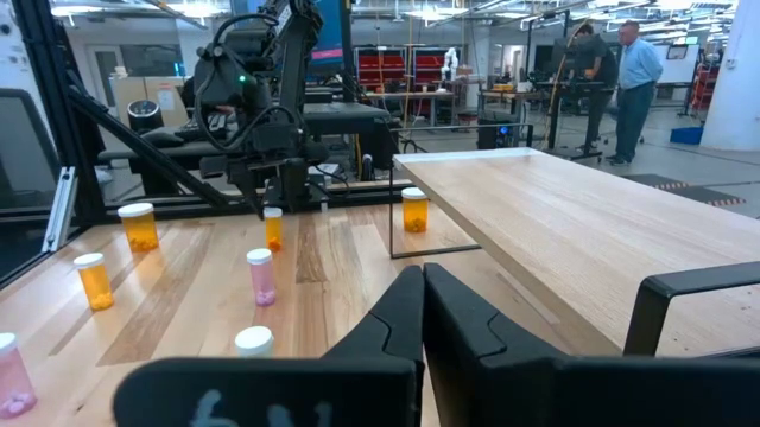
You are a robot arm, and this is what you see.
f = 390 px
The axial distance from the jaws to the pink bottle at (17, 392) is 0.13 metres.
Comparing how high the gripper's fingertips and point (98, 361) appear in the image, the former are higher.
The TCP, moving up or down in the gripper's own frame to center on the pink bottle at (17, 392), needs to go 0.18 metres down.
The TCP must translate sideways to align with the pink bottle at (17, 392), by 0.30 metres to the left.
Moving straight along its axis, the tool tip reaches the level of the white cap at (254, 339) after 0.14 metres.
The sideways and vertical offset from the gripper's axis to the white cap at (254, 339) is 0.11 metres to the left and 0.13 metres down.
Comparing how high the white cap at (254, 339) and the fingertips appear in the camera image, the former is lower.
